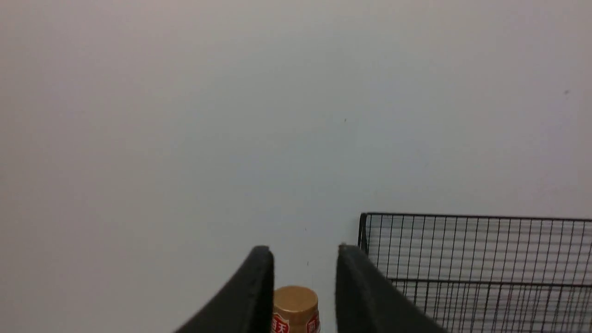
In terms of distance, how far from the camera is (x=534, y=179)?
0.512m

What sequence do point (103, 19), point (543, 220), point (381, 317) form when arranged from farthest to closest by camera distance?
point (543, 220)
point (103, 19)
point (381, 317)

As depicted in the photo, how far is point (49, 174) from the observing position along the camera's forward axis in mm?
499

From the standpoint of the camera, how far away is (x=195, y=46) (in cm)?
47.0

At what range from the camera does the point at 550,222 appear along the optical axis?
1.726ft

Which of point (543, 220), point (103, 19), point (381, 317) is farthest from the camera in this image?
point (543, 220)

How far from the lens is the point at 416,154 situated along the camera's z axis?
501 mm

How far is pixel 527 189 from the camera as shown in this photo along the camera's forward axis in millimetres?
515

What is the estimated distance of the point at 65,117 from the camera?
48.5 cm

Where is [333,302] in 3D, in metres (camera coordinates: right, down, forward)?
(0.047, 0.172, 0.548)

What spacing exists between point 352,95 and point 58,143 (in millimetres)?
348

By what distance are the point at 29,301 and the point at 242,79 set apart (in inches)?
15.62

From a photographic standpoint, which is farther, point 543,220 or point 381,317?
point 543,220

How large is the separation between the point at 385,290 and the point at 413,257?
47.2 centimetres

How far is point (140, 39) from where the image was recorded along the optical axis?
468 mm

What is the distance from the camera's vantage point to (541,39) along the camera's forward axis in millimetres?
471

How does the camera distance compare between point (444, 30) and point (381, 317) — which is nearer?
point (381, 317)

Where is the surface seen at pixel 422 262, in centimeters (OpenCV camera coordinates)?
(15.9, 11.6, 53.5)

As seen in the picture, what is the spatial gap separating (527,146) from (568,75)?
0.300 ft

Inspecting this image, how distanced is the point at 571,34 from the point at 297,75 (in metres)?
0.312

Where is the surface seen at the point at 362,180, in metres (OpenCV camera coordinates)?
(0.078, 0.010, 0.507)

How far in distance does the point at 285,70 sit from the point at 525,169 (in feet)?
1.027
